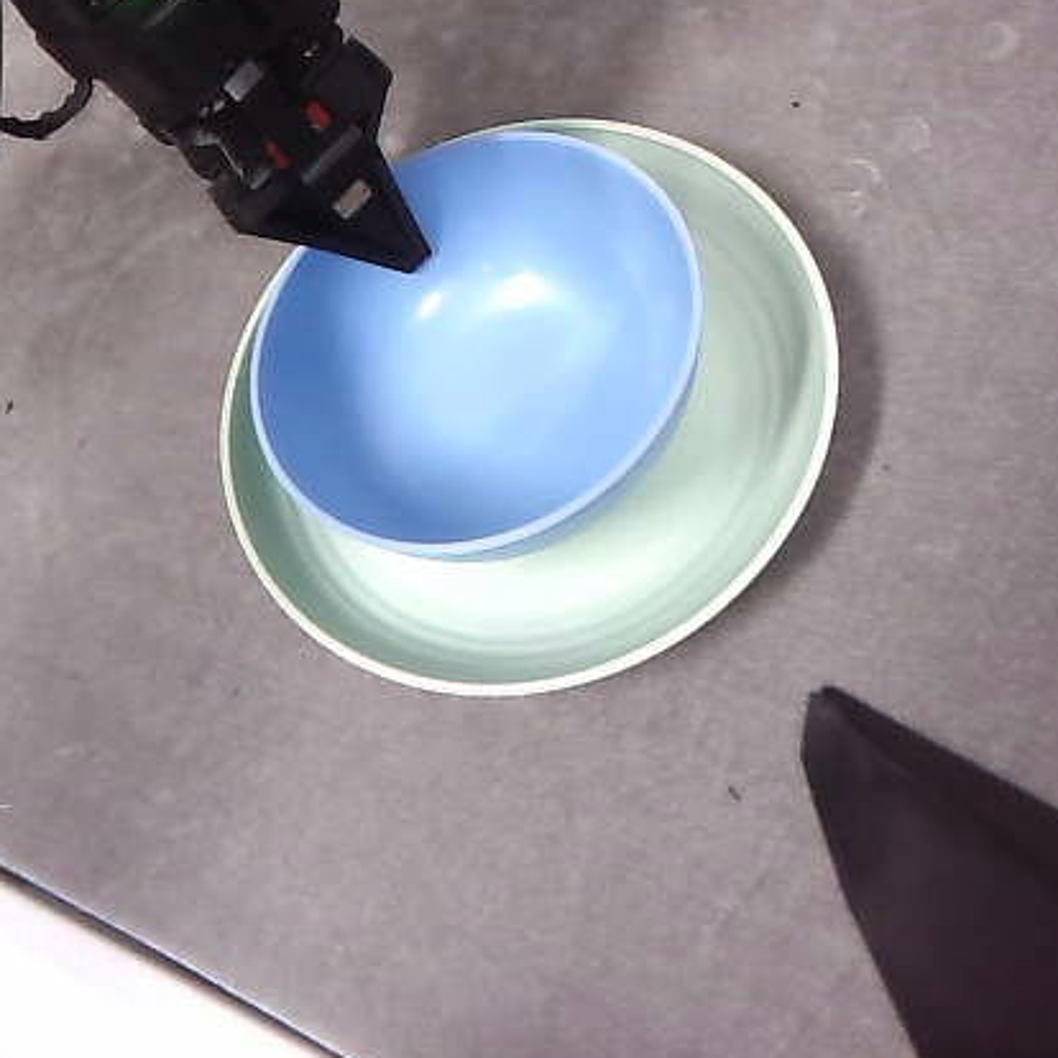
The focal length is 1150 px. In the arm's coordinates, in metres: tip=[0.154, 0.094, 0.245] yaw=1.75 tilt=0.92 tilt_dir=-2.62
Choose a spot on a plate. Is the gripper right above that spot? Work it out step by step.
Plate: pixel (719, 507)
Where the gripper would land: (719, 923)
Gap right in the picture ≈ 0.017 m
Gap up in the picture ≈ 0.114 m
Picture right, in the arm's axes = (cos(yaw), sin(yaw)) = (cos(1.75), sin(1.75)) = (-0.178, 0.984)
Picture up, in the arm's axes = (-sin(yaw), cos(yaw)) = (-0.984, -0.178)
Move = gap right * picture right + gap up * picture up = 0.017 * (-0.178, 0.984) + 0.114 * (-0.984, -0.178) = (-0.115, -0.004) m
New position = tip + move = (0.154, 0.094) + (-0.115, -0.004) = (0.039, 0.090) m
Distance to move = sqrt((-0.115)^2 + (-0.004)^2) = 0.115 m
Lined up (within 0.02 m)? 0.115 >= 0.02, so no
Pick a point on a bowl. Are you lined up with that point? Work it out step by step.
Bowl: pixel (476, 341)
Where the gripper would land: (719, 923)
Gap right in the picture ≈ -0.054 m
Gap up in the picture ≈ 0.183 m
Picture right, in the arm's axes = (cos(yaw), sin(yaw)) = (cos(1.75), sin(1.75)) = (-0.178, 0.984)
Picture up, in the arm's axes = (-sin(yaw), cos(yaw)) = (-0.984, -0.178)
Move = gap right * picture right + gap up * picture up = -0.054 * (-0.178, 0.984) + 0.183 * (-0.984, -0.178) = (-0.170, -0.086) m
New position = tip + move = (0.154, 0.094) + (-0.170, -0.086) = (-0.016, 0.008) m
Distance to move = sqrt((-0.170)^2 + (-0.086)^2) = 0.191 m
Lined up (within 0.02 m)? 0.191 >= 0.02, so no
